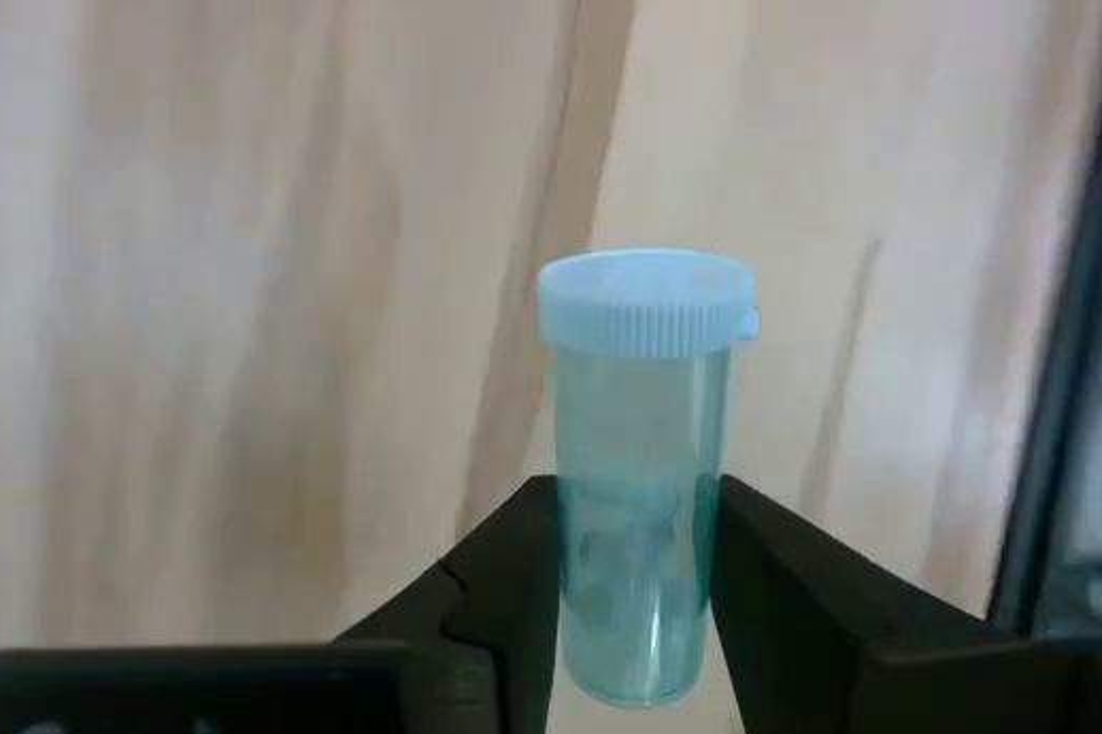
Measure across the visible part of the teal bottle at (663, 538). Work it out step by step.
Real size ≈ 6.7 cm
Opposite edges: (645, 250), (673, 698)
Apparent size = √((673 - 645)² + (698 - 250)²) = 449 px
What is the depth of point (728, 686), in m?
0.172
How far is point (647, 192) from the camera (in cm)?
15.7
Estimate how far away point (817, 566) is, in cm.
7.3
